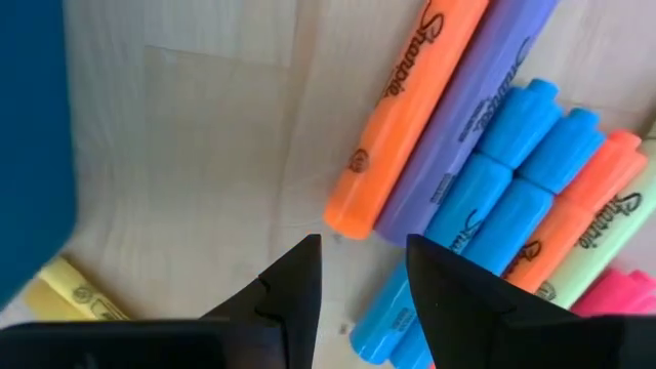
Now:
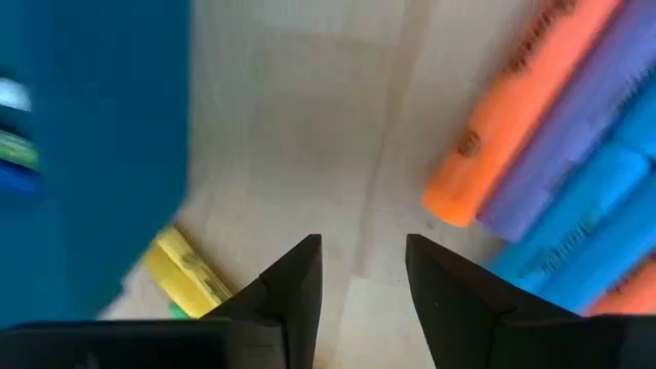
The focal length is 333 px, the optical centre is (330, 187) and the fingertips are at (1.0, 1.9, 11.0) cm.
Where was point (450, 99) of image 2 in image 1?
[343, 118]
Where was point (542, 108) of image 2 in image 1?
[419, 125]
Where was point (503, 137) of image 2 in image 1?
[389, 154]
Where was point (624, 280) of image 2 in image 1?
[504, 277]
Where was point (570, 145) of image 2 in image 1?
[445, 159]
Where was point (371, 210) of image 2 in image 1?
[278, 229]
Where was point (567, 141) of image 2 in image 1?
[442, 156]
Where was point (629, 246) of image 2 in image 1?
[506, 247]
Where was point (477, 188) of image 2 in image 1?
[370, 202]
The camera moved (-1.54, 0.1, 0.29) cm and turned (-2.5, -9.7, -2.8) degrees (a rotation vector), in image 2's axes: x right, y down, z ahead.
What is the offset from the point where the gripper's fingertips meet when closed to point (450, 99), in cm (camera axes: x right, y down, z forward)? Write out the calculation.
Match in image 1: (343, 118)
Lens distortion: small
Without the rotation = (343, 118) rotated by (2.5, 9.7, 2.8) degrees = (405, 103)
Disparity in x = 405 − 450 = -45 px
Pixels from centre = 405 − 330 = 75 px
Depth = (focal length × move right − pixels from centre × move ahead) / disparity = (333 × (-1.54) − 75 × 0.29) / (-45) = (-512.82 − 21.75) / (-45) = -534.57 / (-45) = 11.9 cm
Right of the camera = (x − centre x) × depth / focal length = (450 − 330) × 11.9 / 333 = 4.3 cm
Down from the camera = (y − centre y) × depth / focal length = (99 − 187) × 11.9 / 333 = -3.1 cm
Offset = (right, down, depth) − fingertips = (4.3, -3.1, 11.9) − (1.0, 1.9, 11.0) = (3.3, -5.0, 0.9) cm
If I closed now, would that point be between the fingertips? no
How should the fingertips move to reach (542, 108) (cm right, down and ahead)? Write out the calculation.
Match in image 1: (419, 125)
Lens distortion: small
Without the rotation = (419, 125) rotated by (2.5, 9.7, 2.8) degrees = (488, 112)
Disparity in x = 488 − 542 = -54 px
Pixels from centre = 488 − 330 = 158 px
Depth = (focal length × move right − pixels from centre × move ahead) / disparity = (333 × (-1.54) − 158 × 0.29) / (-54) = (-512.82 − 45.82) / (-54) = -558.64 / (-54) = 10.3 cm
Right of the camera = (x − centre x) × depth / focal length = (542 − 330) × 10.3 / 333 = 6.6 cm
Down from the camera = (y − centre y) × depth / focal length = (108 − 187) × 10.3 / 333 = -2.4 cm
Offset = (right, down, depth) − fingertips = (6.6, -2.4, 10.3) − (1.0, 1.9, 11.0) = (5.6, -4.3, -0.7) cm
If I closed now, would that point be between the fingertips? no
